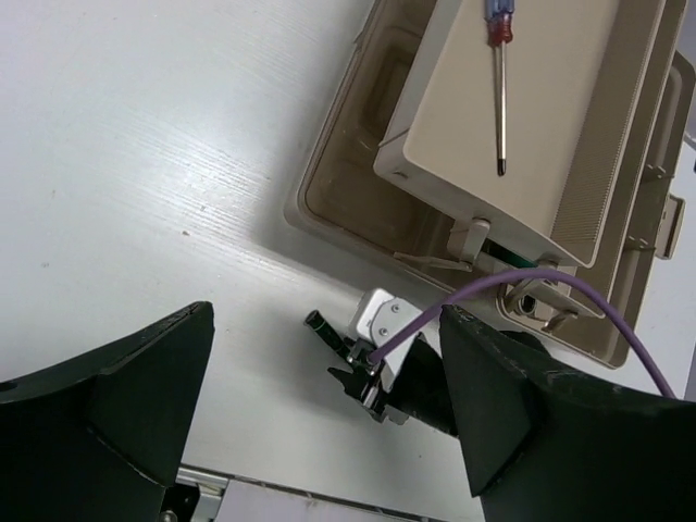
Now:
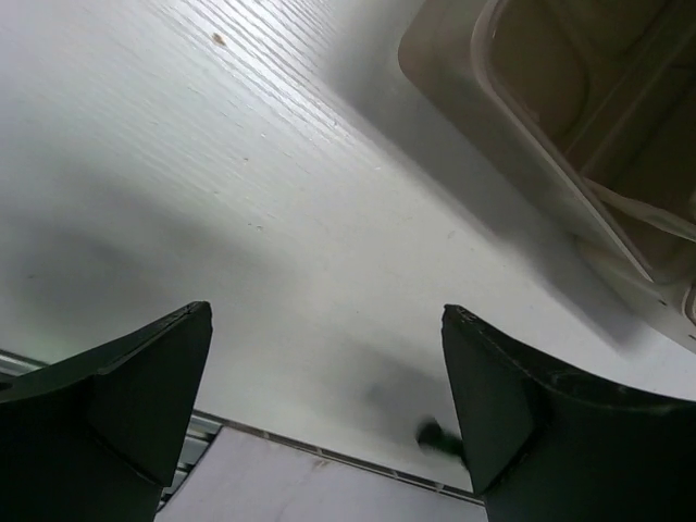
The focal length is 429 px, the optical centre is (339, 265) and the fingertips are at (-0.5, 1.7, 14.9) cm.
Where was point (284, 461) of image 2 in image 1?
[281, 504]
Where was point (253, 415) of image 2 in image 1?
[250, 469]
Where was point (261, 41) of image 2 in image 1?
[208, 228]
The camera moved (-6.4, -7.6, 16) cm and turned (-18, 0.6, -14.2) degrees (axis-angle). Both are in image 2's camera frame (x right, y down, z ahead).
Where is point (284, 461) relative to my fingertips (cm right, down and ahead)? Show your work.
Same point in image 1: (281, 504)
Lens distortion: small
Corrected for the turn = (281, 504) rotated by (18, -0.6, 14.2) degrees = (247, 332)
Disparity in y = 332 - 461 = -129 px
Pixels from centre = 332 - 265 = 67 px
Depth = (focal length * move down - pixels from centre * move ahead) / disparity = (429 * (-7.6) - 67 * 16) / (-129) = (-3260.4 - 1072) / (-129) = -4332.4 / (-129) = 33.6 cm
Right of the camera: about -4.4 cm
Down from the camera: about 15.5 cm
From the fingertips = (right, down, depth) - fingertips = (-4.4, 15.5, 33.6) - (-0.5, 1.7, 14.9) = (-3.9, 13.8, 18.7) cm
Between the fingers? no
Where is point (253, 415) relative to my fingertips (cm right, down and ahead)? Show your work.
Same point in image 1: (250, 469)
Lens distortion: small
Corrected for the turn = (250, 469) rotated by (18, -0.6, 14.2) degrees = (225, 297)
Disparity in y = 297 - 415 = -118 px
Pixels from centre = 297 - 265 = 32 px
Depth = (focal length * move down - pixels from centre * move ahead) / disparity = (429 * (-7.6) - 32 * 16) / (-118) = (-3260.4 - 512) / (-118) = -3772.4 / (-118) = 32.0 cm
Right of the camera = (x - centre x) * depth / focal length = (253 - 339) * 32.0 / 429 = -6.4 cm
Down from the camera = (y - centre y) * depth / focal length = (415 - 265) * 32.0 / 429 = 11.2 cm
From the fingertips = (right, down, depth) - fingertips = (-6.4, 11.2, 32.0) - (-0.5, 1.7, 14.9) = (-5.9, 9.5, 17.1) cm
Between the fingers? no
